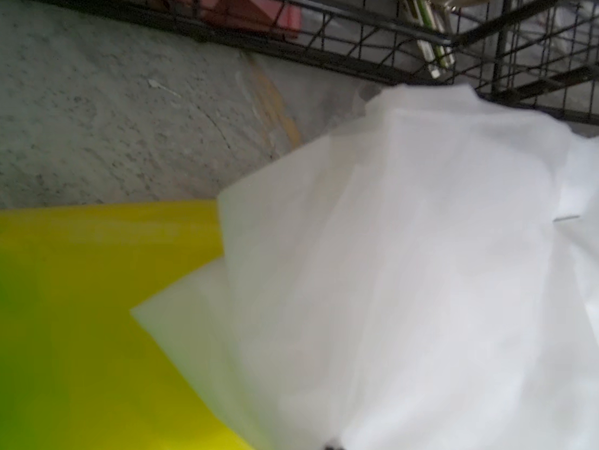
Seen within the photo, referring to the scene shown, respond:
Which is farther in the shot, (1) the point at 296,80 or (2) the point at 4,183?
(1) the point at 296,80

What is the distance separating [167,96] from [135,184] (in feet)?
0.09

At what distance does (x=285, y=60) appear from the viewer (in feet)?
0.44

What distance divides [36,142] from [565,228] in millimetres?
175

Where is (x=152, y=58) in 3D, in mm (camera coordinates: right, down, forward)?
(-46, -48, 122)

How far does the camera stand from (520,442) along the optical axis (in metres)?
0.11

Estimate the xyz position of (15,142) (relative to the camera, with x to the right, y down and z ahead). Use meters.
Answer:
(-0.082, -0.022, 0.113)

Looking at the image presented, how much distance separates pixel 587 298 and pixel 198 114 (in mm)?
152

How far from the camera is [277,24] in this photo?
0.12 m

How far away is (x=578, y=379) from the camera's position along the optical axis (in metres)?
0.12

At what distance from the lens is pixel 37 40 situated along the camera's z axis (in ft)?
0.37

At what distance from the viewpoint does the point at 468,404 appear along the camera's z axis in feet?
0.34

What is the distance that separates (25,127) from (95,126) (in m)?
0.02

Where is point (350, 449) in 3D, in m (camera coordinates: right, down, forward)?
(0.013, 0.054, 0.089)

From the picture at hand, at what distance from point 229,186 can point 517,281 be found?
0.10m

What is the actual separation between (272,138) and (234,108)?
0.01m

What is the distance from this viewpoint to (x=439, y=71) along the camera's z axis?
0.14m

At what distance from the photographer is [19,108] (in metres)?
0.11

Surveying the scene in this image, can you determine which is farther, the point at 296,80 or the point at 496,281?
the point at 296,80

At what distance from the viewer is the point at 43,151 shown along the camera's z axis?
115 millimetres
